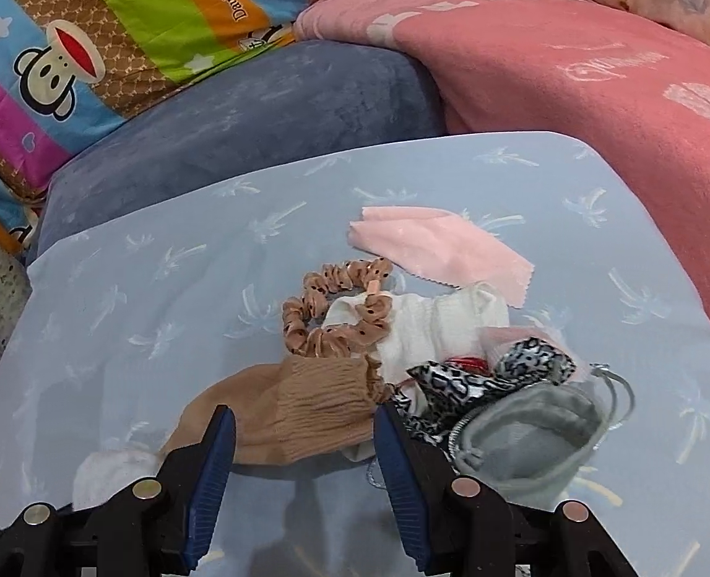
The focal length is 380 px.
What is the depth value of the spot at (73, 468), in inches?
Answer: 7.6 in.
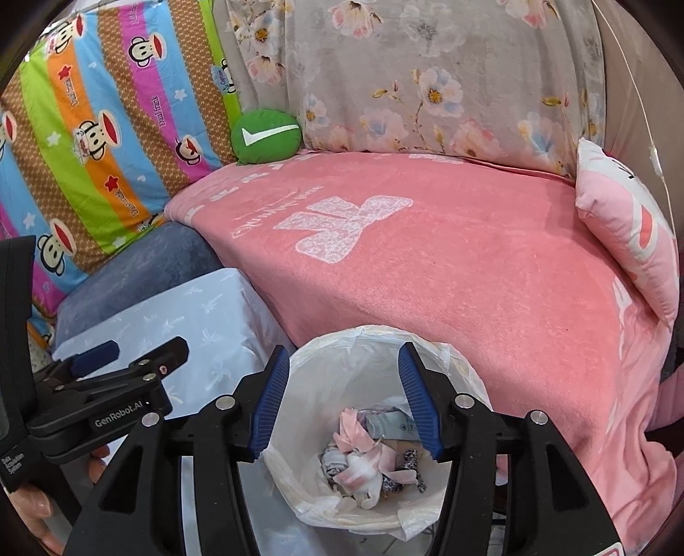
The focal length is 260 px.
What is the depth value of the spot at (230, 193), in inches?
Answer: 33.0 in.
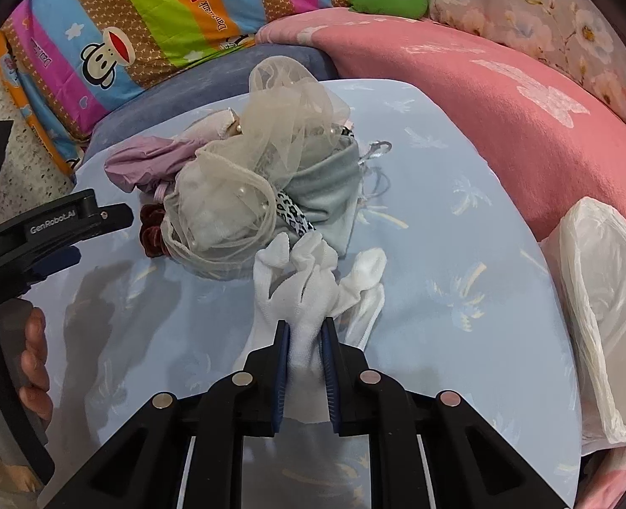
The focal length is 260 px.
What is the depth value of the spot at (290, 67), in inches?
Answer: 6.7 in.
